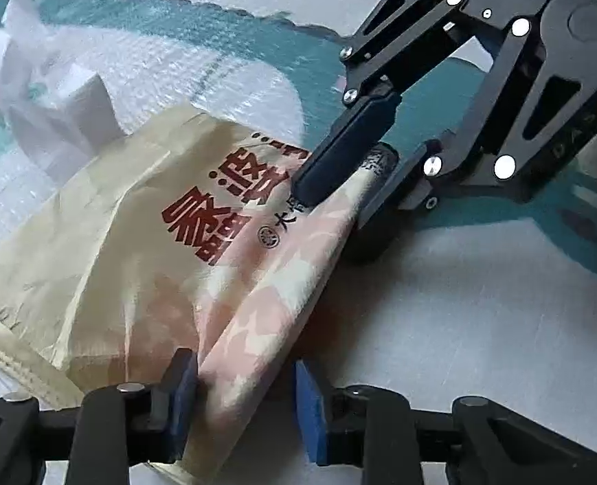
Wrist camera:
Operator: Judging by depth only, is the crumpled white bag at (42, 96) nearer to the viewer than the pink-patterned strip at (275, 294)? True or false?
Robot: false
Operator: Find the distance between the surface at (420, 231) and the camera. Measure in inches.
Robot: Looks like 8.1 inches.
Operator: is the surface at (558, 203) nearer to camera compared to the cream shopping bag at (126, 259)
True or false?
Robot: false
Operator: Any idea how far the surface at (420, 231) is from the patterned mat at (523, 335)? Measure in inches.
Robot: My estimate is 2.3 inches.
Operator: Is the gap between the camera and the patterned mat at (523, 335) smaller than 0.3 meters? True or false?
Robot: true
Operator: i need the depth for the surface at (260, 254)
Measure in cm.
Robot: The camera is 18.6 centimeters from the surface at (260, 254).
